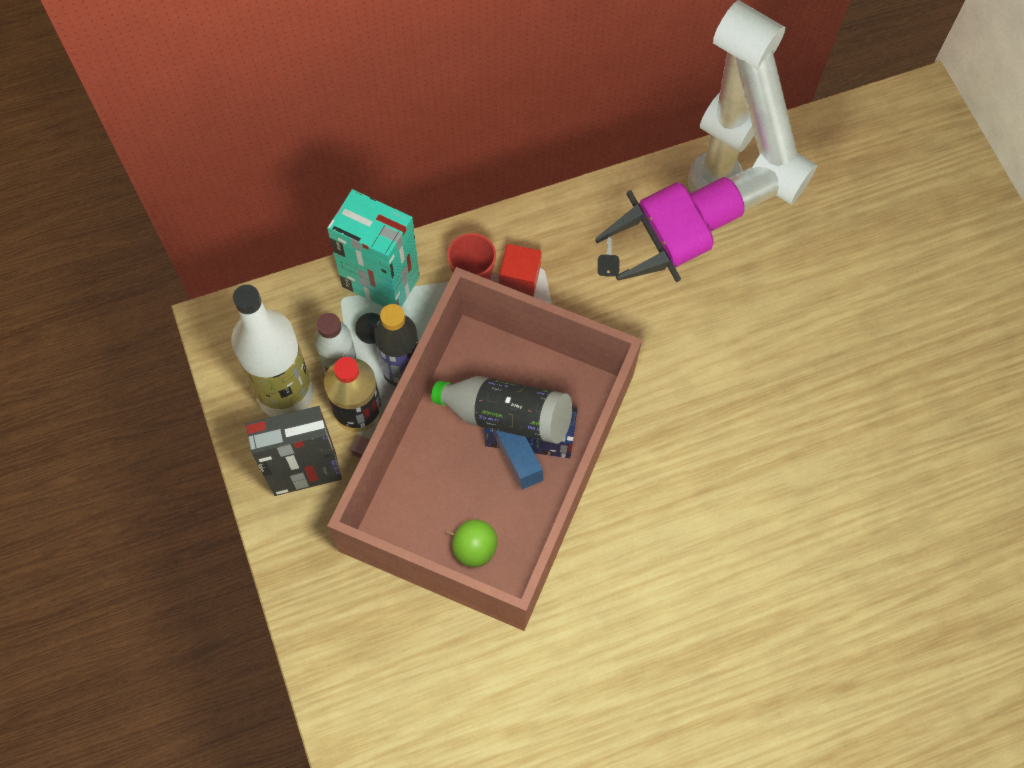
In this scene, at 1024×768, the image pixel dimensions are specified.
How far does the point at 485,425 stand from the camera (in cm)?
164.0

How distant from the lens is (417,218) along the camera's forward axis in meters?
2.393

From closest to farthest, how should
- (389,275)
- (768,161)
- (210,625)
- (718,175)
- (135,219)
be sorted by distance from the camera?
(768,161) < (389,275) < (718,175) < (210,625) < (135,219)

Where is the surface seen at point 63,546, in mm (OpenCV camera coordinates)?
(-824, 299, 2433)

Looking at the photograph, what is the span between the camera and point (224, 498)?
8.104 ft

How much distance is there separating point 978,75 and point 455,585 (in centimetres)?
106.1

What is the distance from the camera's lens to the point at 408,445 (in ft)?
5.761

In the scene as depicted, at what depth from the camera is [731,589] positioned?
1.691m

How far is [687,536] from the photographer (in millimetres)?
1716

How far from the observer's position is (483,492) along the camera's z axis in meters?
1.733

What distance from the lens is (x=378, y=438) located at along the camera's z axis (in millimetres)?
1635

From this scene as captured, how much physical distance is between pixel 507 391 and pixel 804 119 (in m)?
0.681

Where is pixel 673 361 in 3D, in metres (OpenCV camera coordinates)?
(0.221, -0.031, 1.808)

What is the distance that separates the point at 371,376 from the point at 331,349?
0.211ft

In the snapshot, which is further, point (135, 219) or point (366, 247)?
point (135, 219)

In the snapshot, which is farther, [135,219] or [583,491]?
[135,219]

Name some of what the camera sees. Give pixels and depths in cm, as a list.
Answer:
- cube (520, 269): 180.4 cm
- box (374, 250): 167.7 cm

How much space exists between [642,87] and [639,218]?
722 mm
